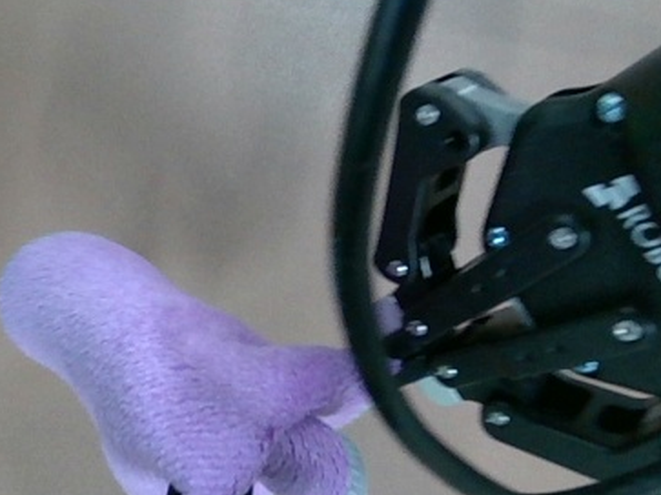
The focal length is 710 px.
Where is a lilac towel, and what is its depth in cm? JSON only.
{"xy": [208, 410], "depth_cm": 15.5}
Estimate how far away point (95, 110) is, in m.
0.45
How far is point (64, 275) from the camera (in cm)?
17.5
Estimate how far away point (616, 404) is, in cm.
17.9
